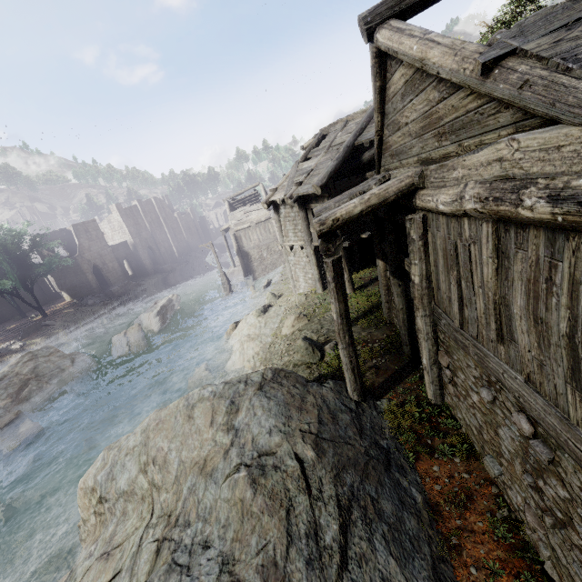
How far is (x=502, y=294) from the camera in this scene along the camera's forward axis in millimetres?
3707

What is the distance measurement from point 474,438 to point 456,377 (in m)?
1.22

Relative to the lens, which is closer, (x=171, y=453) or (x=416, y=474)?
(x=416, y=474)

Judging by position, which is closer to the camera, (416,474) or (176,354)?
(416,474)

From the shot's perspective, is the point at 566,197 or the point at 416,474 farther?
the point at 416,474

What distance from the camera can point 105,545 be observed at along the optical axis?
555 centimetres

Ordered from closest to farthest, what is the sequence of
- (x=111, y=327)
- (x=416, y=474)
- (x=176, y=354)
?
(x=416, y=474), (x=176, y=354), (x=111, y=327)

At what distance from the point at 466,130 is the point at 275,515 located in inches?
250

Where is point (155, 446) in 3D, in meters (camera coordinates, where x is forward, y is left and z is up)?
(6.61, 3.07, -3.54)

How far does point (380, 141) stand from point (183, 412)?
28.3 ft

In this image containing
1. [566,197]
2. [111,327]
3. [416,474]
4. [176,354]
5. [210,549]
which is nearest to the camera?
[566,197]

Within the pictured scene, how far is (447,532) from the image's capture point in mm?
4766

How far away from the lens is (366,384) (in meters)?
8.79

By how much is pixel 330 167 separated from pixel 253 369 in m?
10.1

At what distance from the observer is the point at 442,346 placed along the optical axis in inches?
259

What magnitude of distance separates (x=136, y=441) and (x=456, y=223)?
27.7ft

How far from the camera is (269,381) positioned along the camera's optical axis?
788 centimetres

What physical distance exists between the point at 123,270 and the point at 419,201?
170 ft

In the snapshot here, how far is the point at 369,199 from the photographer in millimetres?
6102

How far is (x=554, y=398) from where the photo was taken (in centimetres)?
323

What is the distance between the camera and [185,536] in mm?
4848

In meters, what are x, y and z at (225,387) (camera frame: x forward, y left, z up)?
(7.62, 1.73, -2.54)

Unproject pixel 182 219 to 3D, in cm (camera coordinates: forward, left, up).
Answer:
(6247, 2333, 1532)
